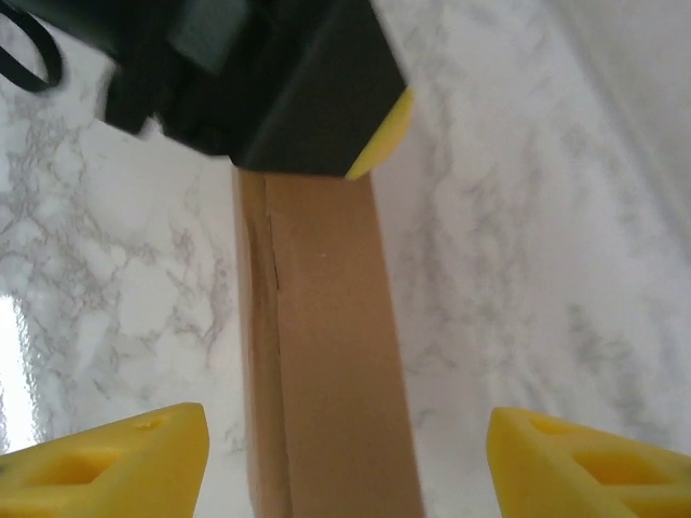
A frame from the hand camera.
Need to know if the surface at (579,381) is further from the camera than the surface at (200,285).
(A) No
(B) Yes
(B) Yes
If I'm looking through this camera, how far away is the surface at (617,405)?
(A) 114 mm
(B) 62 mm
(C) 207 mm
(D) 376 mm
(D) 376 mm
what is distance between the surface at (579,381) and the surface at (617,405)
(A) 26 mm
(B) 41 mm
(B) 41 mm
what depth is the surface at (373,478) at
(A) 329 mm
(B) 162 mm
(B) 162 mm
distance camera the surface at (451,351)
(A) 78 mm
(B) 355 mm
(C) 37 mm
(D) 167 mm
(B) 355 mm
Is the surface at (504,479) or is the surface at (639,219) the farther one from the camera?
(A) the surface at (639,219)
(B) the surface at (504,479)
(A) the surface at (639,219)
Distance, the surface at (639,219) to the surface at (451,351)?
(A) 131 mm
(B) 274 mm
(B) 274 mm
